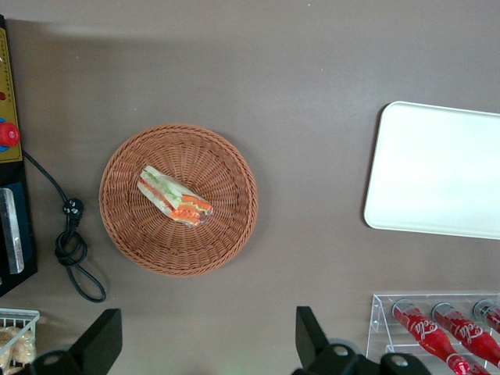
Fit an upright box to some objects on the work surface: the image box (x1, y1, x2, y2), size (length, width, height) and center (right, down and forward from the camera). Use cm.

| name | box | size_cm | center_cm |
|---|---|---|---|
| black power cord | [23, 150, 106, 303] | [31.2, 8.1, 4.0] | [-35.2, 7.8, 59.3] |

